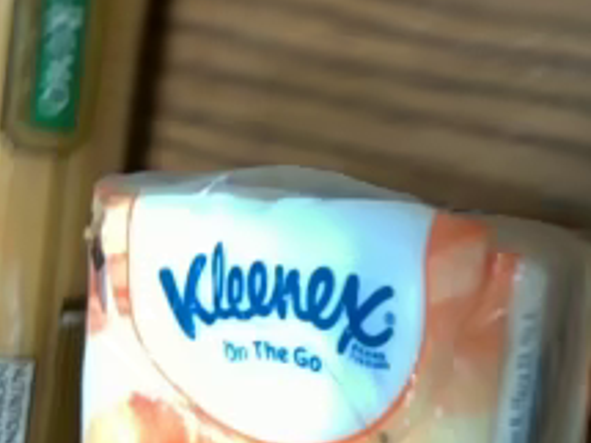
Let me know the depth of the surface at (138, 441). Roughly is fine.
10 cm

Is the surface at (191, 163) or the surface at (372, 392) the nearer one?
The surface at (372, 392)

What's the depth to the surface at (369, 136)? Roughly is fine.
11 cm

What depth does the camera see the surface at (424, 166) at? Roughly is fine.
11 cm

I'd like the distance from the camera to the surface at (438, 169). Roughly is fine.
11 cm

What's the depth of the surface at (254, 326) in this frame? Roughly is fine.
9 cm

For the log: distance between the surface at (372, 392) and the surface at (424, 166)? Roughly is fine.
3 cm

